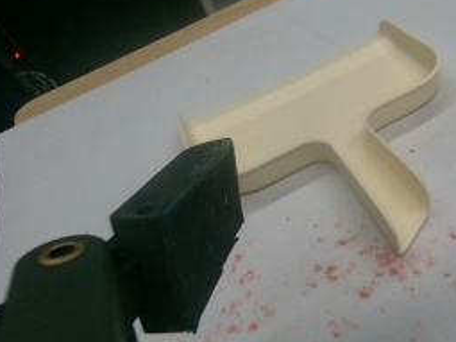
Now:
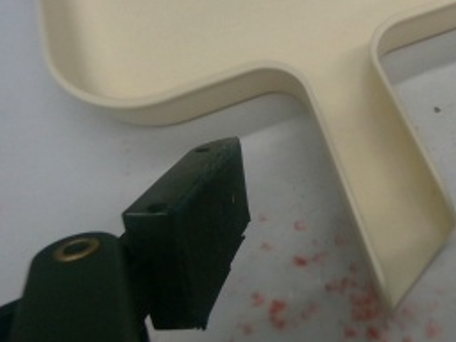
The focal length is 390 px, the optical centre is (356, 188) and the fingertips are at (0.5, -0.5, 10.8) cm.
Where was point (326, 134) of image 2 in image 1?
[348, 167]
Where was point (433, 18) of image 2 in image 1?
[399, 102]
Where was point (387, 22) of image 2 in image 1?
[372, 106]
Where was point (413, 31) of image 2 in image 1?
[391, 113]
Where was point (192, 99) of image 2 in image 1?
[267, 168]
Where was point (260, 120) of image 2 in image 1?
[308, 178]
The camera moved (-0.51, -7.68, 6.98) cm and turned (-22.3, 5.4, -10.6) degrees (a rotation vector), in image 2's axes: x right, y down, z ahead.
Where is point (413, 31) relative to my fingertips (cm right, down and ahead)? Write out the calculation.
Match in image 1: (391, 113)
Lens distortion: small
With the camera's turn undone = (391, 113) rotated by (22.3, -5.4, 10.6) degrees = (388, -59)
Parallax in y = -59 − 31 = -90 px
Pixels from centre = -59 − 188 = -247 px
Depth = (focal length × move down − pixels from centre × move ahead) ÷ parallax = (390 × (-7.68) − (-247) × 6.98) ÷ (-90) = (-2995.2 − (-1724.06)) ÷ (-90) = -1271.14 ÷ (-90) = 14.1 cm
Right of the camera = (x − centre x) × depth ÷ focal length = (413 − 356) × 14.1 ÷ 390 = 2.1 cm
Down from the camera = (y − centre y) × depth ÷ focal length = (31 − 188) × 14.1 ÷ 390 = -5.7 cm
Offset = (right, down, depth) − fingertips = (2.1, -5.7, 14.1) − (0.5, -0.5, 10.8) = (1.6, -5.2, 3.3) cm
Between the fingers? no
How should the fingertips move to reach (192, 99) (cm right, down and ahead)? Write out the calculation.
Match in image 1: (267, 168)
Lens distortion: small
With the camera's turn undone = (267, 168) rotated by (22.3, -5.4, 10.6) degrees = (236, -21)
Parallax in y = -21 − 99 = -120 px
Pixels from centre = -21 − 188 = -209 px
Depth = (focal length × move down − pixels from centre × move ahead) ÷ parallax = (390 × (-7.68) − (-209) × 6.98) ÷ (-120) = (-2995.2 − (-1458.82)) ÷ (-120) = -1536.38 ÷ (-120) = 12.8 cm
Right of the camera = (x − centre x) × depth ÷ focal length = (192 − 356) × 12.8 ÷ 390 = -5.4 cm
Down from the camera = (y − centre y) × depth ÷ focal length = (99 − 188) × 12.8 ÷ 390 = -2.9 cm
Offset = (right, down, depth) − fingertips = (-5.4, -2.9, 12.8) − (0.5, -0.5, 10.8) = (-5.9, -2.4, 2.0) cm
Between the fingers? no
